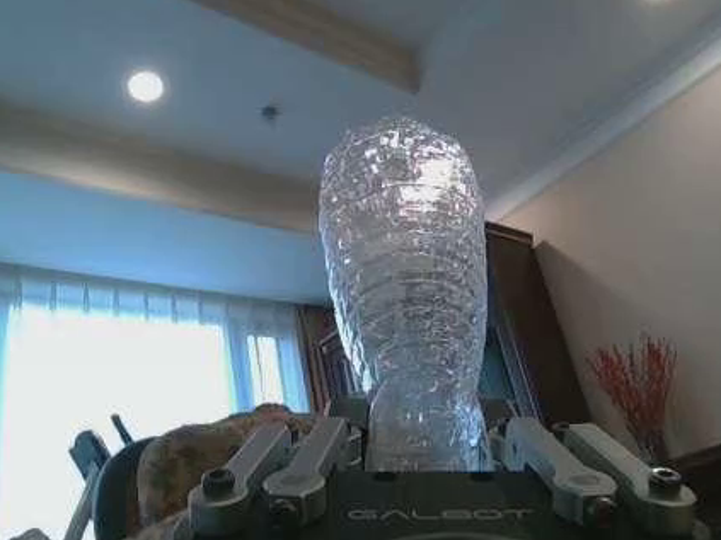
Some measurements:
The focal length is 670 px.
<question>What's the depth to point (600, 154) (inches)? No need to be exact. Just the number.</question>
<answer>138</answer>
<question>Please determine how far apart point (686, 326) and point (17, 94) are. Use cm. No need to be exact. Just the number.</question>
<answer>311</answer>
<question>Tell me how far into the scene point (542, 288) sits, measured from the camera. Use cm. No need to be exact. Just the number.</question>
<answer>362</answer>
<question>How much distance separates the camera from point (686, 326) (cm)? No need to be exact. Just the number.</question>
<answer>301</answer>
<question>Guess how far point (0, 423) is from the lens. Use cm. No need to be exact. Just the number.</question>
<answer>338</answer>
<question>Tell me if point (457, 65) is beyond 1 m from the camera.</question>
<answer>yes</answer>
